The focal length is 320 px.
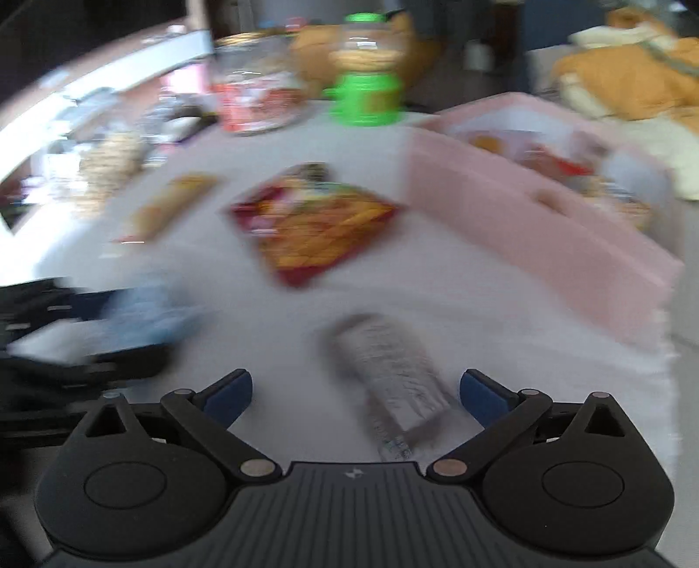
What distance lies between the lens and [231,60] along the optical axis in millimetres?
318

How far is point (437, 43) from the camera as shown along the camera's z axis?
3.497 feet

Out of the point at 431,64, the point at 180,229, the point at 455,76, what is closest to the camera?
the point at 180,229

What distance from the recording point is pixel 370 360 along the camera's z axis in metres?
0.16

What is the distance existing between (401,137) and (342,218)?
182mm

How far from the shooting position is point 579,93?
0.63 m

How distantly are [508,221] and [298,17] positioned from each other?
3.61 meters

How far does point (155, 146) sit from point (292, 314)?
57.7 centimetres

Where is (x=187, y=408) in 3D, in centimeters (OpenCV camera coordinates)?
(-4.4, 3.0, 7.5)

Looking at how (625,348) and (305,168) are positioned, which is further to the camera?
(305,168)

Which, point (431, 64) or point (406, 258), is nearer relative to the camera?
point (406, 258)

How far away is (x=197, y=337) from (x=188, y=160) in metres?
0.29

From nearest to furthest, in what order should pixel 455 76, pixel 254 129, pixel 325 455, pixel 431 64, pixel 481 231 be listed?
1. pixel 325 455
2. pixel 481 231
3. pixel 254 129
4. pixel 431 64
5. pixel 455 76

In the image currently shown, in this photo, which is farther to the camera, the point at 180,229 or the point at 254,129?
the point at 254,129

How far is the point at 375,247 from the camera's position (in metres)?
0.22

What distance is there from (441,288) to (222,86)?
37.7cm

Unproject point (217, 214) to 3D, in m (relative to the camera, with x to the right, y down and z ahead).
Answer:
(-0.117, -0.070, 0.262)

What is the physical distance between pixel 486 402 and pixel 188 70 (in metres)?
2.40

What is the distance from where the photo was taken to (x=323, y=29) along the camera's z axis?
1.19m

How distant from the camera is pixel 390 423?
14.1cm

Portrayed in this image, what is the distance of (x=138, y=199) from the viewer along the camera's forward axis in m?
0.30

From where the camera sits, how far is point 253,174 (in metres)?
0.30

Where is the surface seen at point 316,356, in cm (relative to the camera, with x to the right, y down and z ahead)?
(-1.9, 3.2, 16.7)
